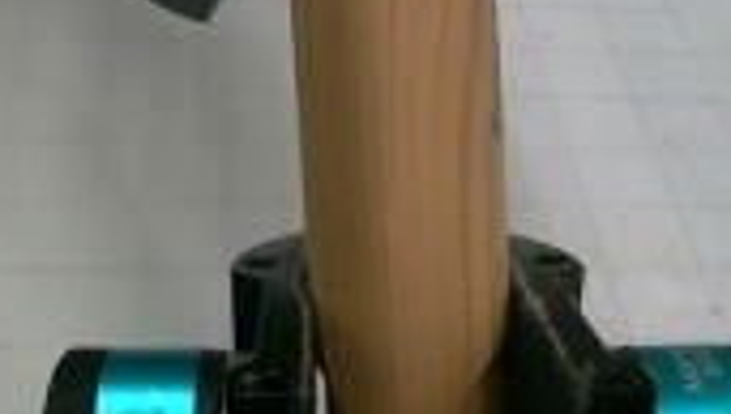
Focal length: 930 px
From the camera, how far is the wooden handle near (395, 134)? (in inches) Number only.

3.4

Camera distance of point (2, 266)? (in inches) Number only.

7.9

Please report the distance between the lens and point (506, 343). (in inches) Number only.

3.8

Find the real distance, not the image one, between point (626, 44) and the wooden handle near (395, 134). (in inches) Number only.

8.3

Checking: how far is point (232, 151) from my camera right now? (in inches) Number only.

9.2

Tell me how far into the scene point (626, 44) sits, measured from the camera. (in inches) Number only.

11.0

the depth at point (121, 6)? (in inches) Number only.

10.4

